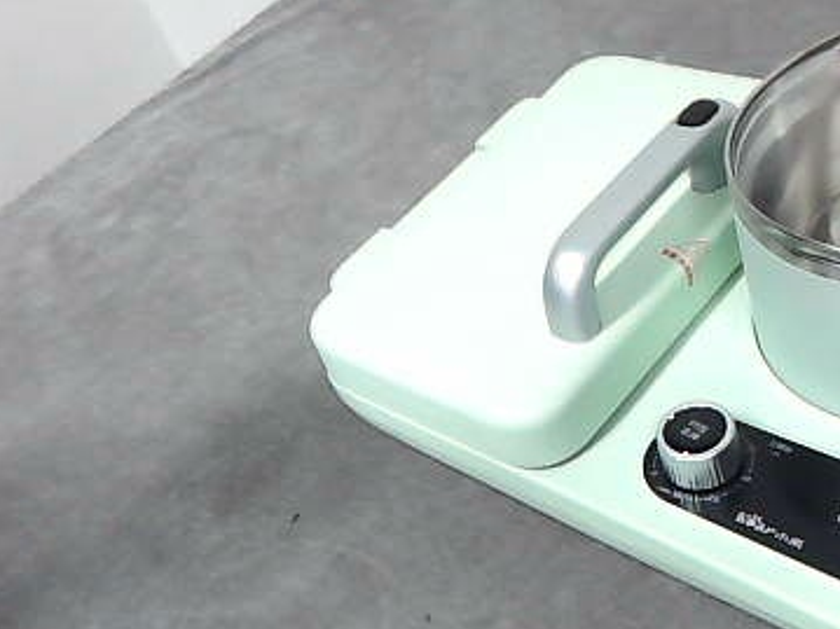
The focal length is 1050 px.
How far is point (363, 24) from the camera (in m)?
0.90
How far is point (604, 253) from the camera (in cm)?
44.6
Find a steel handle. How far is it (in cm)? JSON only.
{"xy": [691, 143], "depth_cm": 46.7}
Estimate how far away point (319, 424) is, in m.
0.60
